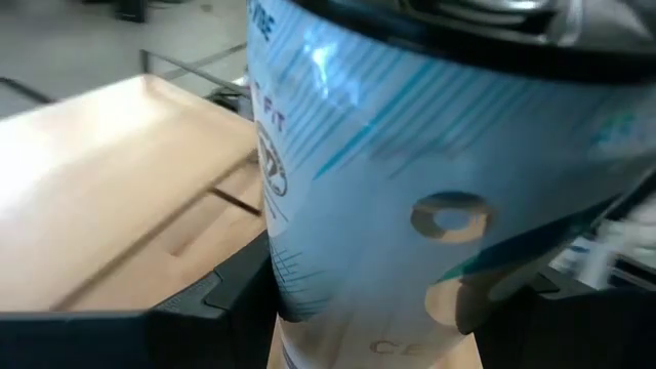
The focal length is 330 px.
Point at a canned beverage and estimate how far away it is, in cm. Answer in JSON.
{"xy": [456, 133], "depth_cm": 4.5}
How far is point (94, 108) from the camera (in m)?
0.360
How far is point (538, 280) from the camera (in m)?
0.068
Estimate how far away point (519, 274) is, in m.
0.061
